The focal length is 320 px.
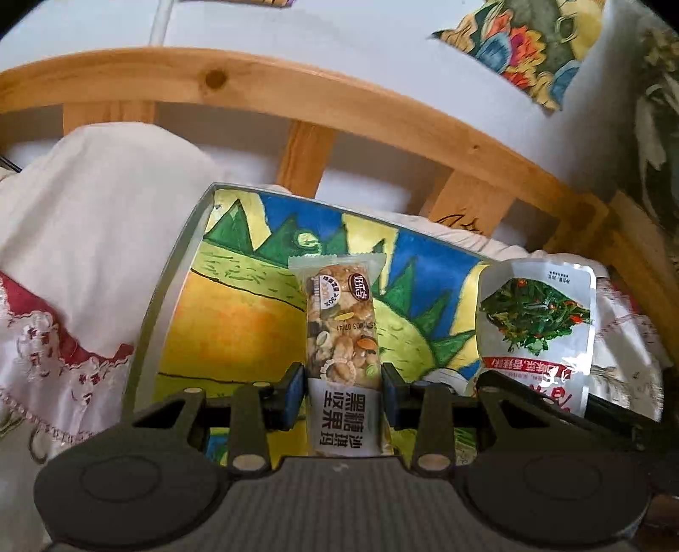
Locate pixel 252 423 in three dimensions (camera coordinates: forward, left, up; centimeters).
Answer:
(7.6, 2.4, -3.4)

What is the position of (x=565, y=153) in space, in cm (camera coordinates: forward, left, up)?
(39.1, -37.8, 24.0)

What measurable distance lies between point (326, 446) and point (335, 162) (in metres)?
0.294

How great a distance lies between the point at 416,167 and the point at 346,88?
0.137 m

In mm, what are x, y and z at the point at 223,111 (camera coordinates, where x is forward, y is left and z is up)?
(253, 116, 179)

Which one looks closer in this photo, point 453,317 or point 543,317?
point 543,317

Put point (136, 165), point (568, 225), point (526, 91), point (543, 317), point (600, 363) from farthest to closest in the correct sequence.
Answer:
point (568, 225)
point (526, 91)
point (600, 363)
point (136, 165)
point (543, 317)

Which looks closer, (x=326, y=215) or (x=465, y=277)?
(x=326, y=215)

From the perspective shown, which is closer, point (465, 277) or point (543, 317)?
point (543, 317)

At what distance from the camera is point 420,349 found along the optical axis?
0.266 m

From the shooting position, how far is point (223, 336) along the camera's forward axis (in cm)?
22.1

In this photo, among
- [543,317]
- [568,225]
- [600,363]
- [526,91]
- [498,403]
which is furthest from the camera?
[568,225]

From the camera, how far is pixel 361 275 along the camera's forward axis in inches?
6.87

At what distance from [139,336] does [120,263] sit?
8.5 centimetres

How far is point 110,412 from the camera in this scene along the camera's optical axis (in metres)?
0.158

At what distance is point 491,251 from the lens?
34.5 centimetres

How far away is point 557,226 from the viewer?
438 millimetres

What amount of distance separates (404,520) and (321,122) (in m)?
0.309

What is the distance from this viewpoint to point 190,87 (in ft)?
0.716

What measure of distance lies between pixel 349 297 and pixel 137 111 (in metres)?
0.276

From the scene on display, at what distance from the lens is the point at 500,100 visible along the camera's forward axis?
0.329m

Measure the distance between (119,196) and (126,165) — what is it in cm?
2.8

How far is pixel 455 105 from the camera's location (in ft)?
1.095
